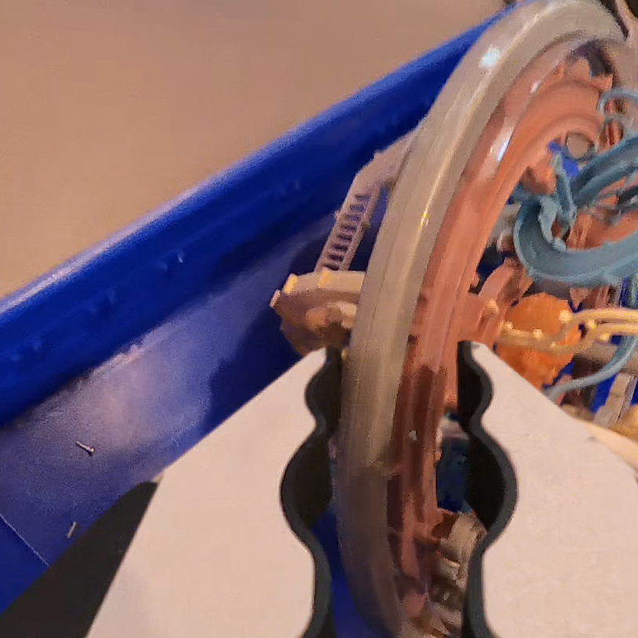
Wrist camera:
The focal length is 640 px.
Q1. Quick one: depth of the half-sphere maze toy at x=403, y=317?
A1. Approximately 13.1 cm.

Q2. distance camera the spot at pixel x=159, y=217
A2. Approximately 17.4 cm.

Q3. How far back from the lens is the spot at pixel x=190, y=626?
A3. Approximately 7.0 cm.

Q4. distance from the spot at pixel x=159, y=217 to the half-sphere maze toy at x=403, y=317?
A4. Approximately 7.5 cm.

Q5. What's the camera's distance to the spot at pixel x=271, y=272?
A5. Approximately 28.7 cm.

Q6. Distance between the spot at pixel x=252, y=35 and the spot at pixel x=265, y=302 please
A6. Approximately 12.0 cm.

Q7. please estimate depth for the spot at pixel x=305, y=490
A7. Approximately 9.8 cm.

